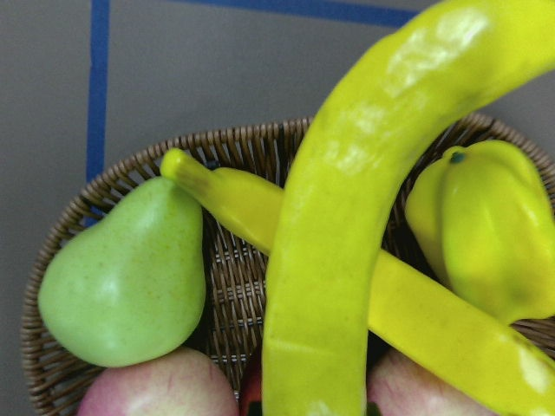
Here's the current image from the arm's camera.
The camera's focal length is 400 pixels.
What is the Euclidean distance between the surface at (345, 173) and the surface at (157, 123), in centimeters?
Just about 21.6 cm.
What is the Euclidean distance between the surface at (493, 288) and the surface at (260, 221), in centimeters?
Just about 12.3 cm.
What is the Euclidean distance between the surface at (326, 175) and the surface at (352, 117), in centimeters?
Just about 1.8 cm.
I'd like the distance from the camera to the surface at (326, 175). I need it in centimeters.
11.8 cm or so.
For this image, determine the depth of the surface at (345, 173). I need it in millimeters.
I'd say 117 mm.
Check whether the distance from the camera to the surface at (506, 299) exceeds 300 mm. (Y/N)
N.
